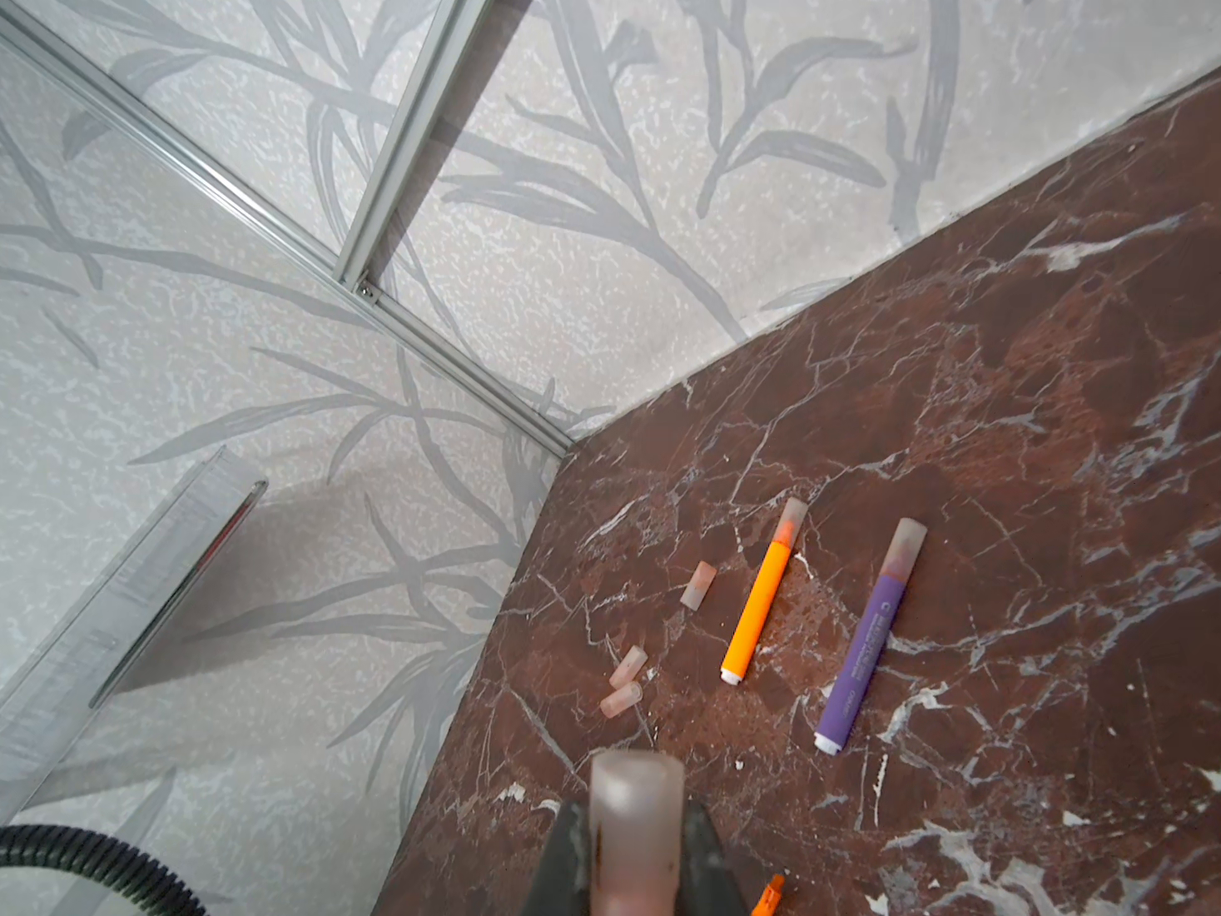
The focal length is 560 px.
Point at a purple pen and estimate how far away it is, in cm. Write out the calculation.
Position in the image: (871, 636)
Opposite edges: (825, 751), (917, 521)
Size in the image = √((917 − 825)² + (751 − 521)²) = 248 px
Real size ≈ 13.4 cm
Distance = focal length × real size ÷ size in the image = 560 × 13.4 ÷ 248 = 30.3 cm
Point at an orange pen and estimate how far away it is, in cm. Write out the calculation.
Position in the image: (771, 574)
Opposite edges: (728, 683), (798, 499)
Size in the image = √((798 − 728)² + (683 − 499)²) = 197 px
Real size ≈ 13.5 cm
Distance = focal length × real size ÷ size in the image = 560 × 13.5 ÷ 197 = 38.4 cm
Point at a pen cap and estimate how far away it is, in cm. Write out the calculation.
Position in the image: (909, 532)
Opposite edges: (893, 577), (915, 521)
Size in the image = √((915 − 893)² + (577 − 521)²) = 60 px
Real size ≈ 3.5 cm
Distance = focal length × real size ÷ size in the image = 560 × 3.5 ÷ 60 = 32.7 cm
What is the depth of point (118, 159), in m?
0.676
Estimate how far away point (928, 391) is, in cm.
38.7
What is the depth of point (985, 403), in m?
0.349
